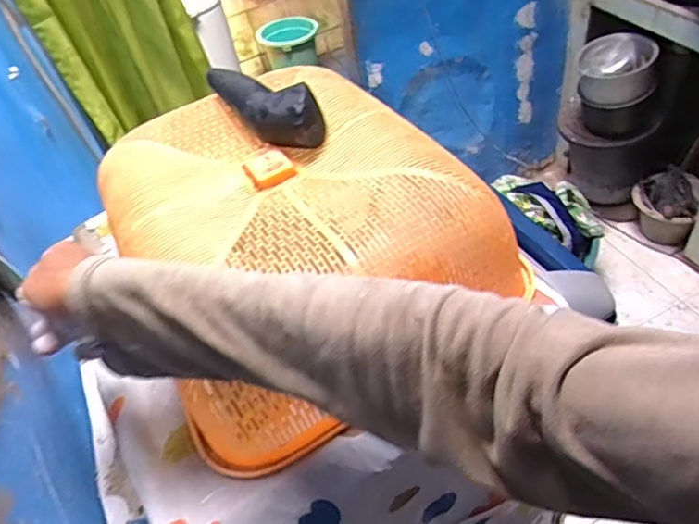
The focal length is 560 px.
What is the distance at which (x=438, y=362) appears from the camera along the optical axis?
29.9cm

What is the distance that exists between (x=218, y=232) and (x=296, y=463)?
0.646 ft

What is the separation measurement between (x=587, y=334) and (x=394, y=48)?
1633 mm

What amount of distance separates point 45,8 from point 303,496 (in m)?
1.318

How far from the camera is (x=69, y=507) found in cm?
45.6

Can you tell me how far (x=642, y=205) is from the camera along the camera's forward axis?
6.176 ft

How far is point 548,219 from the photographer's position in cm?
156.5

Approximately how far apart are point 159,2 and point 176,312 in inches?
49.83

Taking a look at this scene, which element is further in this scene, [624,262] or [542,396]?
[624,262]

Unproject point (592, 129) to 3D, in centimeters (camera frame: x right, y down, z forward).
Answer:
(81.5, -44.4, 181.3)

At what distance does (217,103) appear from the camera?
0.622 m

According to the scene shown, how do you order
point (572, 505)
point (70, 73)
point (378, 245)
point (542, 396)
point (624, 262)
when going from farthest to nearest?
point (624, 262) → point (70, 73) → point (378, 245) → point (572, 505) → point (542, 396)

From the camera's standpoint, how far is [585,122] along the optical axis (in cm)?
182.6

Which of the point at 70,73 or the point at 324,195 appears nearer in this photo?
the point at 324,195

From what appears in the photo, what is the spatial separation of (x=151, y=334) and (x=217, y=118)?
0.319m

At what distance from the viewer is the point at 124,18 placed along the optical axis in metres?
1.372

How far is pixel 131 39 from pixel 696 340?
1.474m

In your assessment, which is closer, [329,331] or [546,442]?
[546,442]

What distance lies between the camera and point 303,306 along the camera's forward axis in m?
0.328

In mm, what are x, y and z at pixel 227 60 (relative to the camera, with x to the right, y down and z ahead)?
(-448, -742, 2076)

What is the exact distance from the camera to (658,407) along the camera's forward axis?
8.64 inches

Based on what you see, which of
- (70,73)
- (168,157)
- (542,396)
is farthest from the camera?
(70,73)

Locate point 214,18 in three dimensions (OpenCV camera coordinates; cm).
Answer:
(-47.4, -85.7, 198.7)
